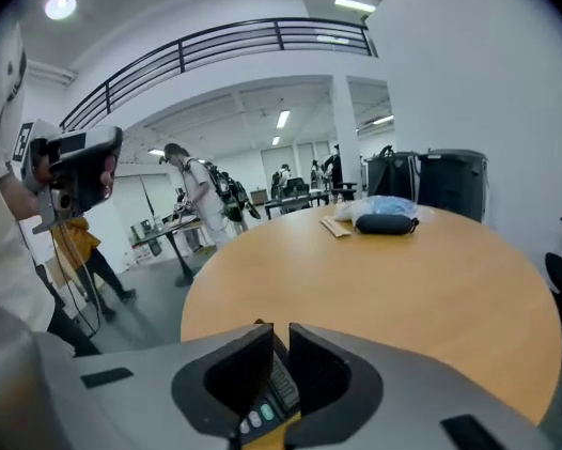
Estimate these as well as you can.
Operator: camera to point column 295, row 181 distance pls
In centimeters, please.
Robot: I'd estimate 296.4cm.
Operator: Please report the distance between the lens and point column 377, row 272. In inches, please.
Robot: It's about 11.0in away.
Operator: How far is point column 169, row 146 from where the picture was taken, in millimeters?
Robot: 1320mm, roughly.
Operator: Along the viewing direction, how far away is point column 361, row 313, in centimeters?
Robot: It's roughly 20.3cm from the lens.
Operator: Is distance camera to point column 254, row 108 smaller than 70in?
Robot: Nope.
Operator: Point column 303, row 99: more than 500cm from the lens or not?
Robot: Nope.
